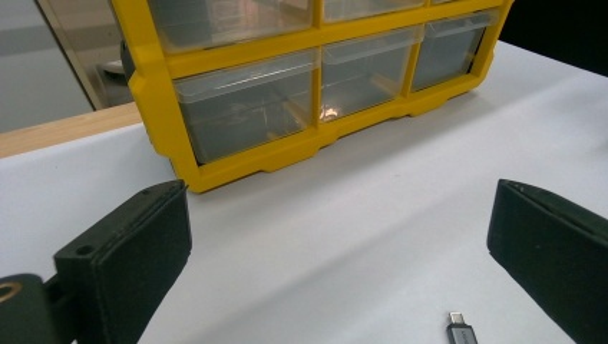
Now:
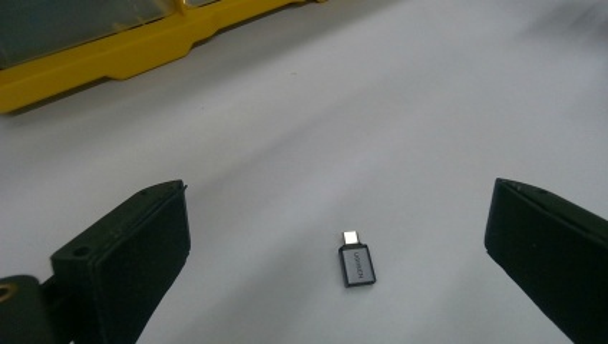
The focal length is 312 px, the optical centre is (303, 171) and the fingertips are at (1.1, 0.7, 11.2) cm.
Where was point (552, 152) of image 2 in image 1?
out of view
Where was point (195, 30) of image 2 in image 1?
[323, 139]
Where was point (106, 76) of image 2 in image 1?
[261, 170]
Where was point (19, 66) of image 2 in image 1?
[213, 163]
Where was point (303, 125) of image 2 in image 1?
[408, 218]
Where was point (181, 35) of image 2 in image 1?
[313, 143]
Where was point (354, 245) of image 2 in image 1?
[460, 324]
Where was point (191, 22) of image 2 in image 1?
[322, 134]
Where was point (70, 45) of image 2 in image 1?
[243, 148]
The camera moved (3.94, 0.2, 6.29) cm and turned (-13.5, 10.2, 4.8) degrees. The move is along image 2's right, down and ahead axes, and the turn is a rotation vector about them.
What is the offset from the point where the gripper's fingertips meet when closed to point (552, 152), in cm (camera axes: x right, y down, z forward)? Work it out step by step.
Same point in image 1: out of view, so can't triangulate
Estimated depth ≈ 20.4 cm
Right of the camera ≈ 16.5 cm
Down from the camera ≈ -1.2 cm
Offset = (right, down, depth) - fingertips = (16.5, -1.2, 20.4) - (1.1, 0.7, 11.2) = (15.4, -1.9, 9.2) cm
Between the fingers? no
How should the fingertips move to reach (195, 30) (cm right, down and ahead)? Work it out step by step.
Same point in image 1: (323, 139)
Lens distortion: small
With the camera's turn undone = (323, 139) rotated by (13.5, -10.2, -4.8) degrees = (260, 62)
Disparity in x = 260 - 195 = 65 px
Pixels from centre = 260 - 303 = -43 px
Depth = (focal length · move right - pixels from centre · move ahead) / disparity = (312 · 3.94 - (-43) · 6.29) / 65 = (1229.28 - (-270.47)) / 65 = 1499.75 / 65 = 23.1 cm
Right of the camera = (x - centre x) · depth / focal length = (195 - 303) · 23.1 / 312 = -8.0 cm
Down from the camera = (y - centre y) · depth / focal length = (30 - 171) · 23.1 / 312 = -10.4 cm
Offset = (right, down, depth) - fingertips = (-8.0, -10.4, 23.1) - (1.1, 0.7, 11.2) = (-9.1, -11.1, 11.9) cm
Between the fingers? no
